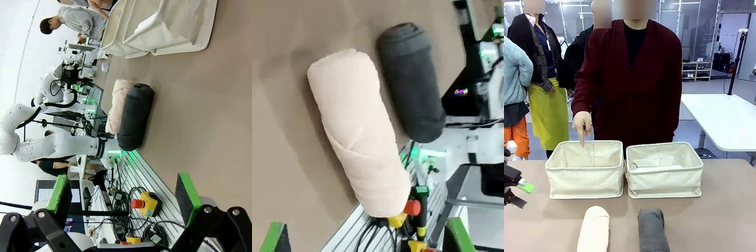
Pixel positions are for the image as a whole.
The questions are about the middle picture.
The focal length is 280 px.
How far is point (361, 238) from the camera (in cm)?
63.9
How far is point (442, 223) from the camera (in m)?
1.043
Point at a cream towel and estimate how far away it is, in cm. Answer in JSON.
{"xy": [359, 142], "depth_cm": 31.4}
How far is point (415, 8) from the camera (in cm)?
55.4
